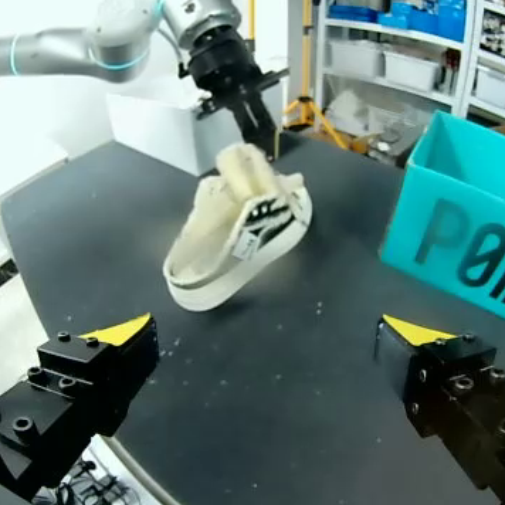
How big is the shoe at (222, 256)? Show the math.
Real span: about 19.6 cm
Opposite edges: (190, 310), (274, 172)
Apparent span = sqrt((274 - 190)^2 + (310 - 172)^2) = 162 px
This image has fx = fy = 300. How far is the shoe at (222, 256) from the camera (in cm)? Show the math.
Distance = focal length * real span / apparent span = 300 * 19.6 / 162 = 36.3 cm
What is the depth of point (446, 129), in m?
0.492
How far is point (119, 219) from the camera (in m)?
0.478
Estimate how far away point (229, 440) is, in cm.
22.0
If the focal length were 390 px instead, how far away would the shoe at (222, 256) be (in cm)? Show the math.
Distance = focal length * real span / apparent span = 390 * 19.6 / 162 = 47.2 cm
